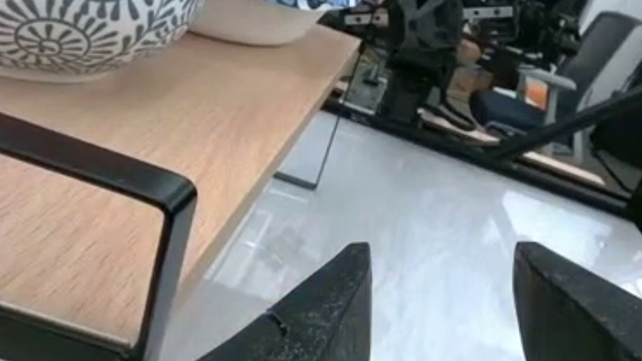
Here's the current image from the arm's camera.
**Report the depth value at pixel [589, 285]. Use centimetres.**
8.0 cm.

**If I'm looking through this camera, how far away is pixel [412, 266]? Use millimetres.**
491 mm.

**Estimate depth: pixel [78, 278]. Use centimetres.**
13.4 cm.

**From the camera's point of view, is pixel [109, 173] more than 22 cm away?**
No.

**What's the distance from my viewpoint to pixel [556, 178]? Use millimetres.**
776 mm.

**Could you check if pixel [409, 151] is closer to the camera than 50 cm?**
No.

